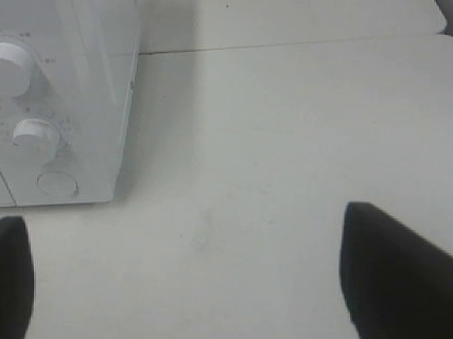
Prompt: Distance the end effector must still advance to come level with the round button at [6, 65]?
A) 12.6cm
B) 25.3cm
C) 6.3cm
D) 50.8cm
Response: B

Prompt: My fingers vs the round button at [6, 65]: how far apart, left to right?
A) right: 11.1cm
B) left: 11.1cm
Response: B

